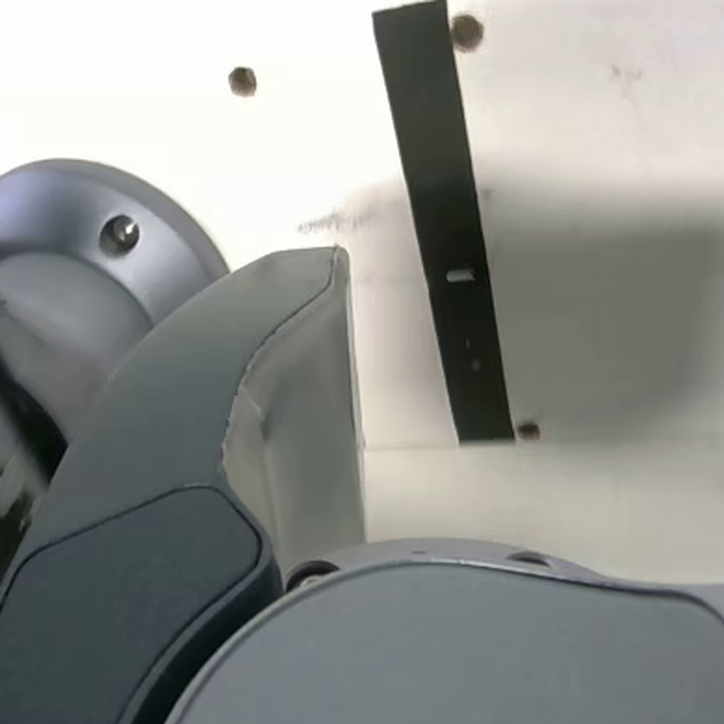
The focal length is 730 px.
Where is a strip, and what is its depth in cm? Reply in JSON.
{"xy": [444, 223], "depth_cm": 22.0}
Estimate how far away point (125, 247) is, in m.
0.230
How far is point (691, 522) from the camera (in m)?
0.262
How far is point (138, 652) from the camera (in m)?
0.062
